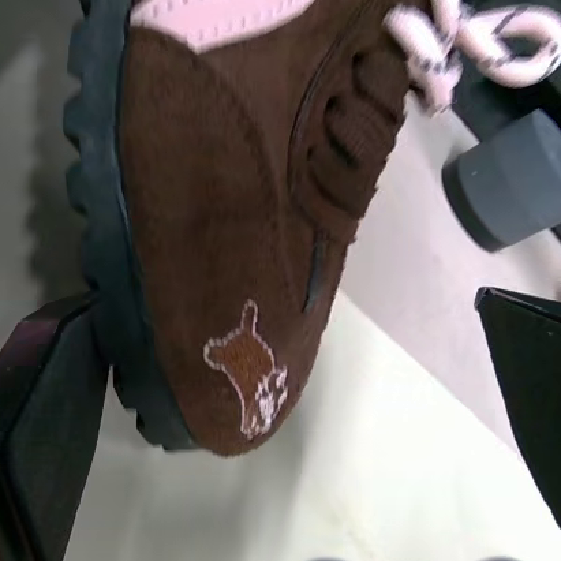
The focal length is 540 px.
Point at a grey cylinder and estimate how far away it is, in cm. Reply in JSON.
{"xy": [520, 183], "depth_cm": 28.2}
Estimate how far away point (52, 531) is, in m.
0.070
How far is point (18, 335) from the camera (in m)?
0.077
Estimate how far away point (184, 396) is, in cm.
9.5
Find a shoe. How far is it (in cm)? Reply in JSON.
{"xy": [235, 118], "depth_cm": 9.1}
